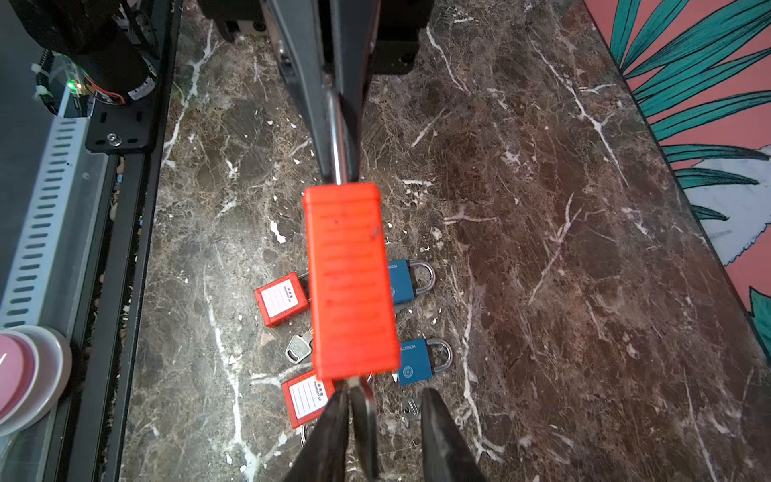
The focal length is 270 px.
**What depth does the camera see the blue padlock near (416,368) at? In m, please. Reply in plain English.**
In camera coordinates, the blue padlock near (416,368) has a depth of 0.275 meters.

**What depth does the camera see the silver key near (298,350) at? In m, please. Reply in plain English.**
In camera coordinates, the silver key near (298,350) has a depth of 0.283 meters.

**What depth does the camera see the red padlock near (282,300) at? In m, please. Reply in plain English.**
In camera coordinates, the red padlock near (282,300) has a depth of 0.279 meters.

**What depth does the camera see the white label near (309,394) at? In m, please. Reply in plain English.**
In camera coordinates, the white label near (309,394) has a depth of 0.255 meters.

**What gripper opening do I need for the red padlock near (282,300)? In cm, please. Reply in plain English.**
In reality, the red padlock near (282,300) is 4.6 centimeters wide.

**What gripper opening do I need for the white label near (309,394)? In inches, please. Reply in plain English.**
A gripper closing on the white label near (309,394) needs an opening of about 1.2 inches.

